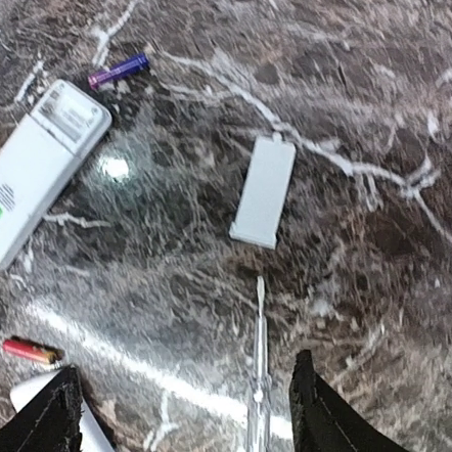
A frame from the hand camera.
If the purple battery located at <135, 63> and the red-orange battery located at <26, 350> got mixed up and traded places, where would the red-orange battery located at <26, 350> sit relative to the purple battery located at <135, 63> afterward, left or right?
right
If you scanned the image starting at its right edge, which would you reach last, the purple battery located at <135, 63> or the red-orange battery located at <26, 350>?
the red-orange battery
